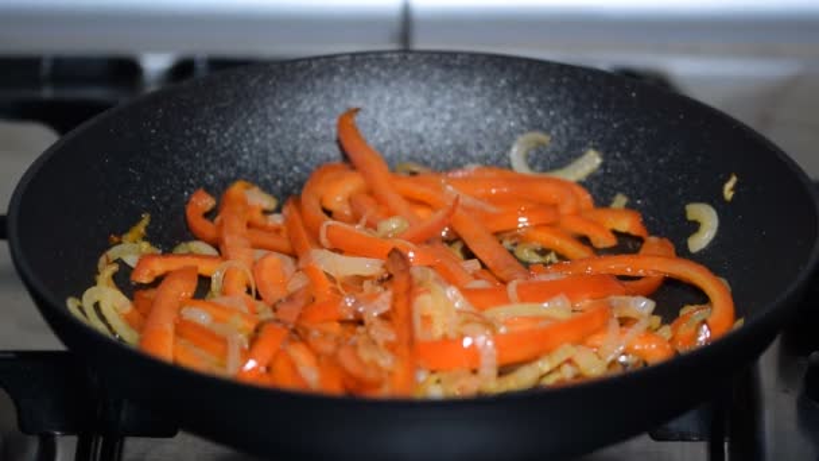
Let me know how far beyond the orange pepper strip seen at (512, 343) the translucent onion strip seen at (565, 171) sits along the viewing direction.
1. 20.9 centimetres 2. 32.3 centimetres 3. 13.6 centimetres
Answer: 3.
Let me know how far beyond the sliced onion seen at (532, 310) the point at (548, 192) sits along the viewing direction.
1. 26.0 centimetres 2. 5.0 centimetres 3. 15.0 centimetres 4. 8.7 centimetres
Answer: 4.
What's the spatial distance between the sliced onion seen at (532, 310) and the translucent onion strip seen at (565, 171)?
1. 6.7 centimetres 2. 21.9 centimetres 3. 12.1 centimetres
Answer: 3.
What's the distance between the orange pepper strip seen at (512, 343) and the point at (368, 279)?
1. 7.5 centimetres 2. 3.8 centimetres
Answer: 1.
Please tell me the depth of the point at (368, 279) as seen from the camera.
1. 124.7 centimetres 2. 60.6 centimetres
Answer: 2.
